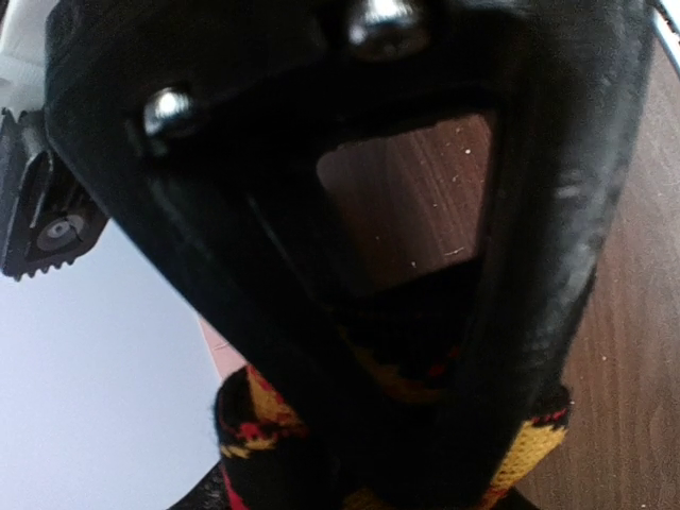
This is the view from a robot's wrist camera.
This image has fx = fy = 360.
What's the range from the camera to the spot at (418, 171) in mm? 323 mm
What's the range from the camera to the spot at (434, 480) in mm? 49 mm
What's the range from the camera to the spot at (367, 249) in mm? 369 mm
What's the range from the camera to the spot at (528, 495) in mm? 278 mm
